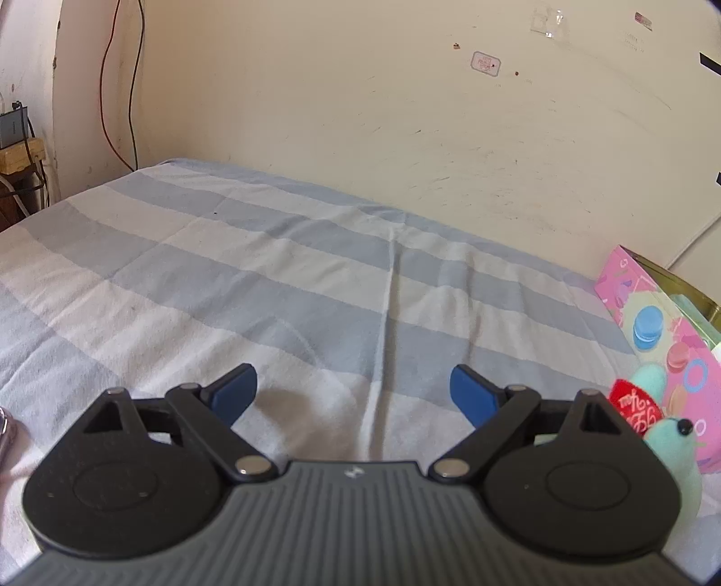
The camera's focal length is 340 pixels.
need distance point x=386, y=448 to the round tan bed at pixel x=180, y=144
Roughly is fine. There isn't a round tan bed in this view.
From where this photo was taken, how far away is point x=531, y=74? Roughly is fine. That's 30 cm.
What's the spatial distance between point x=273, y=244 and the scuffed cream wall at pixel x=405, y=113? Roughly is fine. About 24 cm.
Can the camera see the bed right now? yep
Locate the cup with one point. This photo doesn't show any cup.
